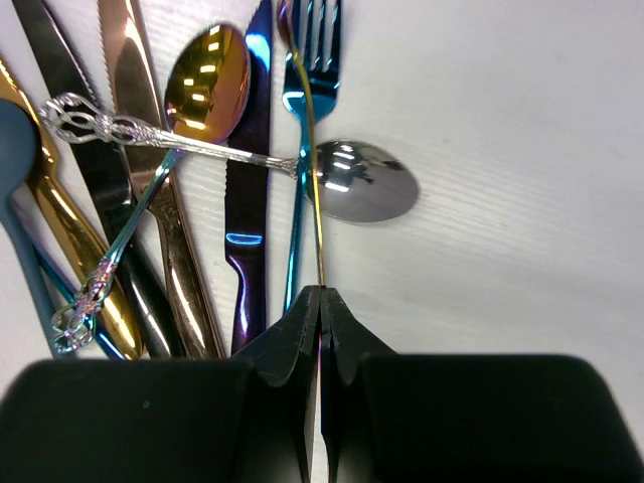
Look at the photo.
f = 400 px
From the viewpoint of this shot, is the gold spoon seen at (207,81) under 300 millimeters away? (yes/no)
Yes.
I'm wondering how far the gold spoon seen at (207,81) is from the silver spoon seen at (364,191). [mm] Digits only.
78
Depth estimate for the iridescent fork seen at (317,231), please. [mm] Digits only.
182
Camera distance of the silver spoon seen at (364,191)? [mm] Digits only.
169
